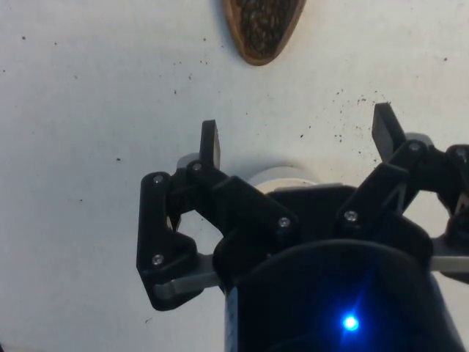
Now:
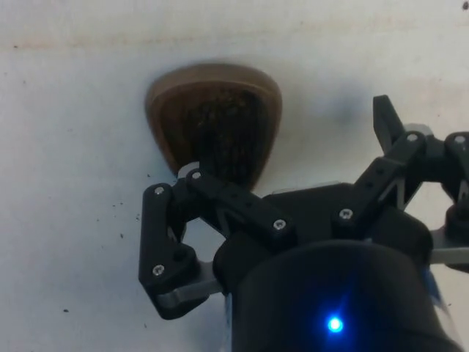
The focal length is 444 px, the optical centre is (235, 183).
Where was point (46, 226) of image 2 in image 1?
[120, 78]
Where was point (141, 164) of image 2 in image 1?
[200, 29]
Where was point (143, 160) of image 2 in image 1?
[202, 26]
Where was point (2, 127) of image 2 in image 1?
out of view
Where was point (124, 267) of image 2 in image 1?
[171, 121]
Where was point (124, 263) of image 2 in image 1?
[172, 118]
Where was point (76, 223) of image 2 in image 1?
[143, 77]
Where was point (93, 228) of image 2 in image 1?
[155, 83]
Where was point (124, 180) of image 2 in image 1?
[185, 42]
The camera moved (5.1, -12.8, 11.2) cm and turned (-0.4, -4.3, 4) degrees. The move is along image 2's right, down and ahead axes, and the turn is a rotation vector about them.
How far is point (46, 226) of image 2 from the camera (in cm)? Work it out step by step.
In image 1: (120, 78)
Lens distortion: small
Without the rotation = (120, 78) rotated by (0.4, 4.3, -4) degrees = (148, 84)
Parallax in y = 84 - 226 = -142 px
Pixels from centre = 84 - 183 = -99 px
Depth = (focal length * move down - pixels from centre * move ahead) / parallax = (444 * (-12.8) - (-99) * 11.2) / (-142) = (-5683.2 - (-1108.8)) / (-142) = -4574.4 / (-142) = 32.2 cm
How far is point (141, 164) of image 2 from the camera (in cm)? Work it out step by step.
In image 1: (200, 29)
Lens distortion: small
Without the rotation = (200, 29) rotated by (0.4, 4.3, -4) degrees = (223, 28)
Parallax in y = 28 - 164 = -136 px
Pixels from centre = 28 - 183 = -155 px
Depth = (focal length * move down - pixels from centre * move ahead) / parallax = (444 * (-12.8) - (-155) * 11.2) / (-136) = (-5683.2 - (-1736)) / (-136) = -3947.2 / (-136) = 29.0 cm
